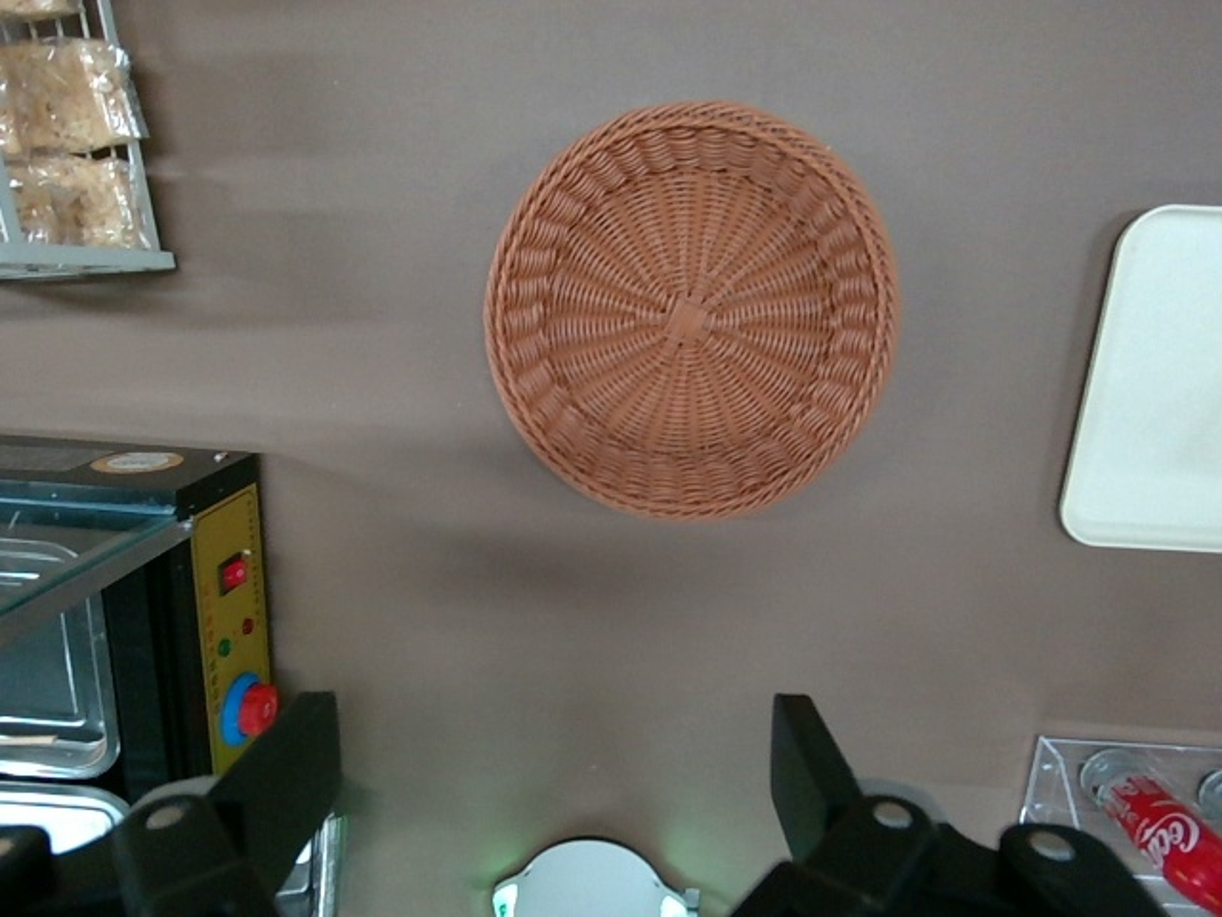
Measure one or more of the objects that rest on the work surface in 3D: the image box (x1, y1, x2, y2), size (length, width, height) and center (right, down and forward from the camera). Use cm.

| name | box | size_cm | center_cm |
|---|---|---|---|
| round wicker basket | [485, 103, 899, 520] | [28.1, 28.1, 5.9] | [5.5, -10.1, 55.1] |

